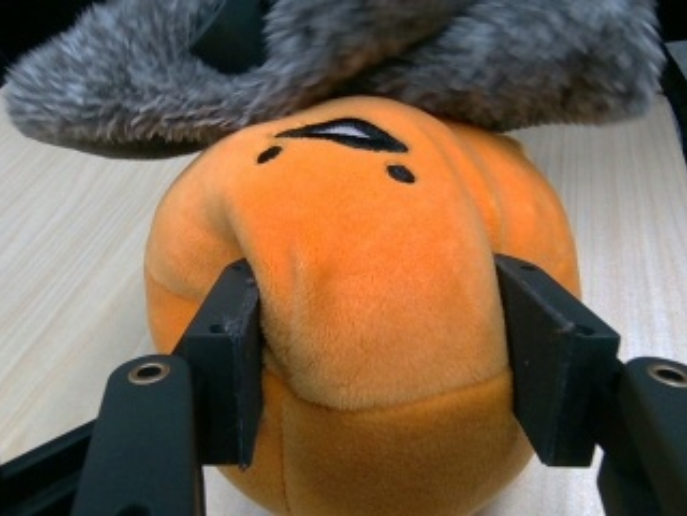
<question>Verify: the pumpkin at (366, 248) has smaller depth from the camera than the surface at (591, 33).</question>
<answer>yes</answer>
<question>If I'm looking through this camera, how far away is the surface at (312, 59)? Use a full sentence.</question>
<answer>The surface at (312, 59) lies at roughly 0.119 meters from the camera.</answer>
<question>What is the depth value of the surface at (559, 366)? Use a full sentence.</question>
<answer>The camera sees the surface at (559, 366) at a depth of 0.071 meters.</answer>
